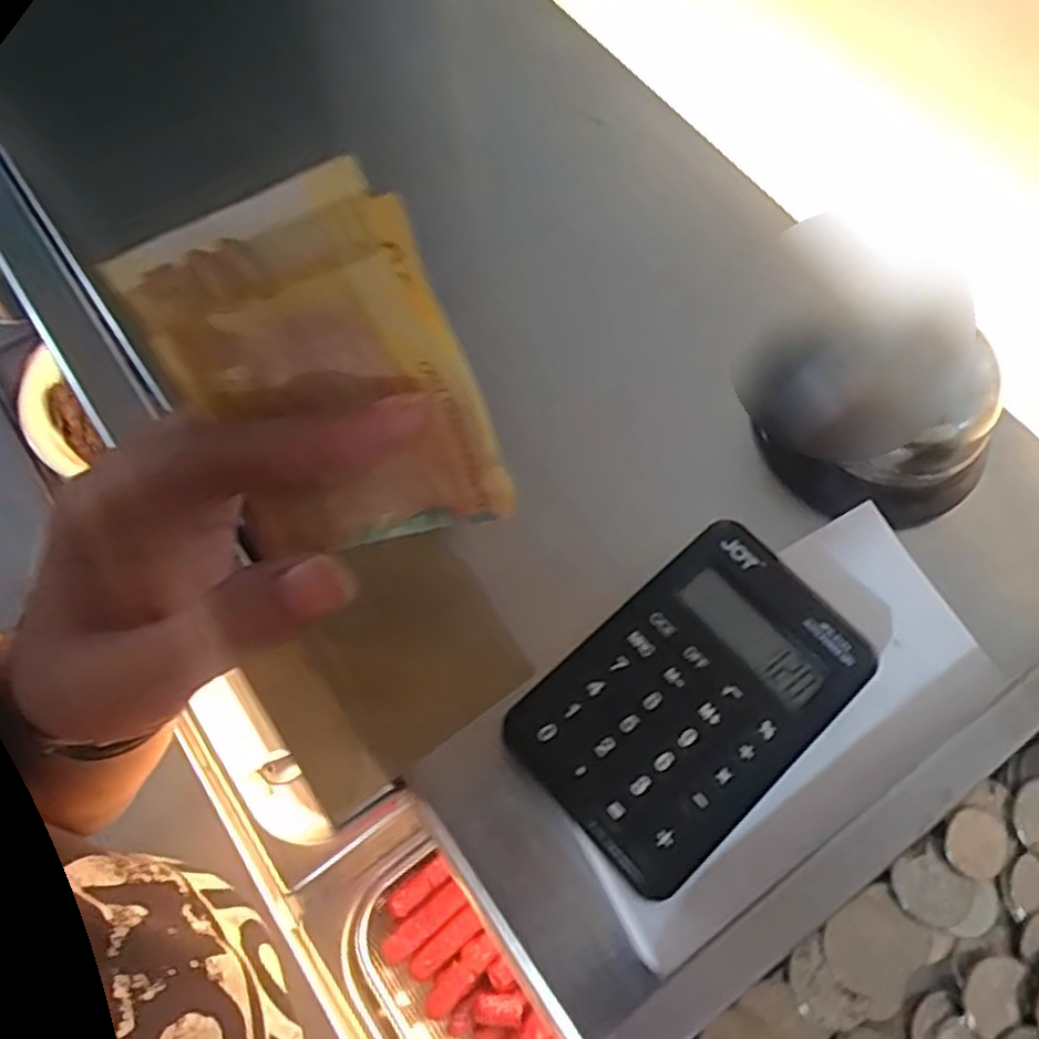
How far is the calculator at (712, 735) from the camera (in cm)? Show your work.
Edges: (573, 820), (809, 586)
True size ≈ 9.2 cm
Apparent size = √((809 - 573)² + (820 - 586)²) = 332 px
Focal length ≈ 750 px
Depth = focal length × true size / apparent size = 750 × 9.2 / 332 = 20.8 cm
